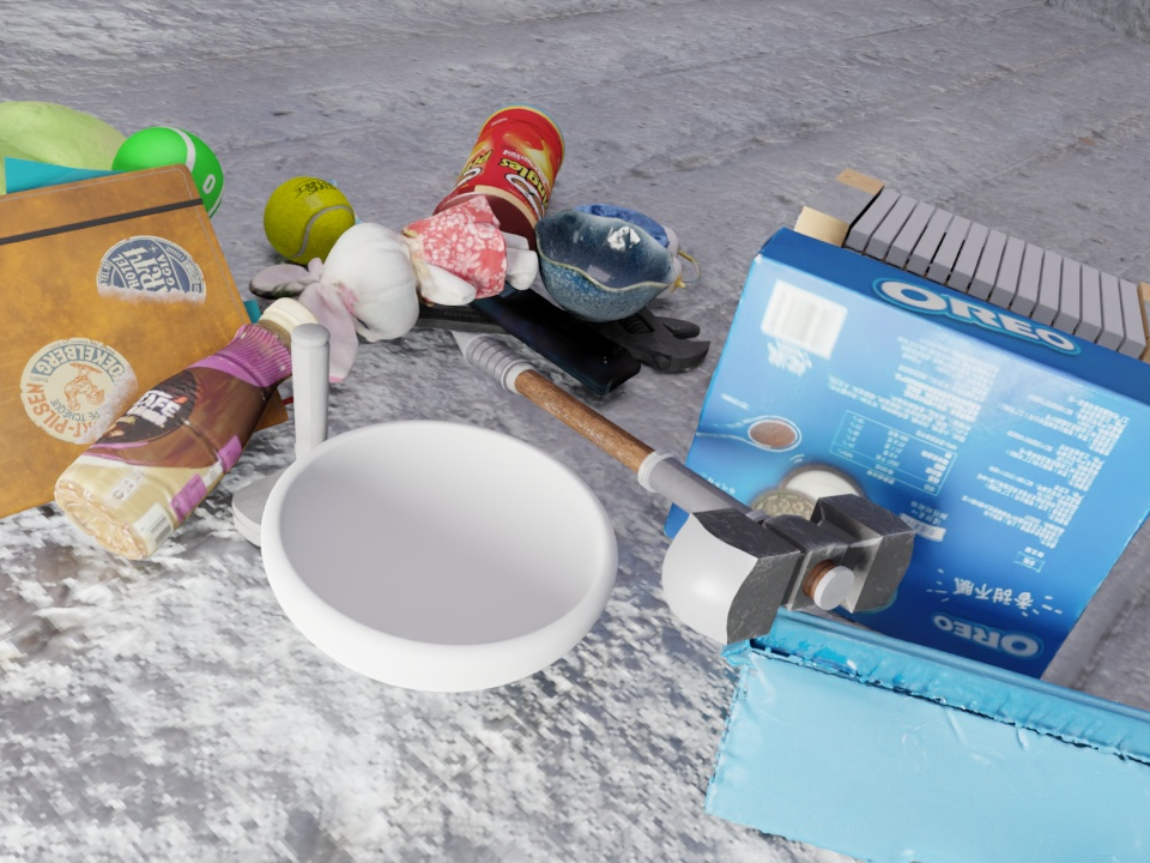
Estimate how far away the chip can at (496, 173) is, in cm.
92.2
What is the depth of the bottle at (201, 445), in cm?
59.4
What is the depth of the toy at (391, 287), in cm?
75.6
